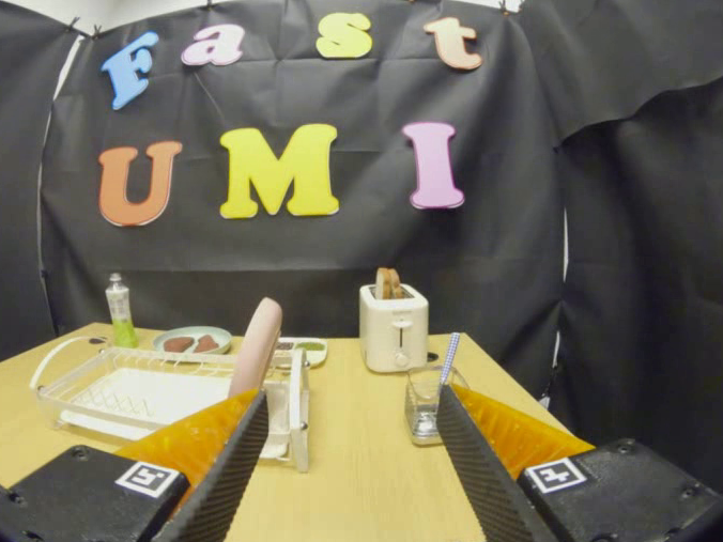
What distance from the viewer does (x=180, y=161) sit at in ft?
2.979

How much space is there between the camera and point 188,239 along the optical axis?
94.0 centimetres

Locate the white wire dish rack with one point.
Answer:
(131, 389)

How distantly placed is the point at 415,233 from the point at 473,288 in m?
0.266

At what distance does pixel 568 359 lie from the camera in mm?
962

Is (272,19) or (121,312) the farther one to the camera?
(272,19)

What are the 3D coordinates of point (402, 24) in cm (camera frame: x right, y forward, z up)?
(15.7, 92.4, 102.1)

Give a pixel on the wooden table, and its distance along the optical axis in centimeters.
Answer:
[365, 494], 31.3 centimeters

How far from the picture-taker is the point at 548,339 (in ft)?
3.462

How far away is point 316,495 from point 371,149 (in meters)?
0.976

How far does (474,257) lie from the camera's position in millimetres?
1019

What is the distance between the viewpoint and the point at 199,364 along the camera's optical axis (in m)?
0.647

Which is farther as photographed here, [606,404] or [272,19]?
[272,19]

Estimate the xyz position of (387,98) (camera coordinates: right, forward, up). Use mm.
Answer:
(86, 957, 620)

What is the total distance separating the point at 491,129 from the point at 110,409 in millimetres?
1287

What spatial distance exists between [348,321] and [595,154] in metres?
0.923

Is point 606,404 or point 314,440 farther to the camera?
point 606,404

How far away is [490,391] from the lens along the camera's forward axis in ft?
1.811

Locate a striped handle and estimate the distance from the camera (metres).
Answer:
[450, 357], 0.502 metres

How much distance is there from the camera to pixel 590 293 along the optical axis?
0.858 m
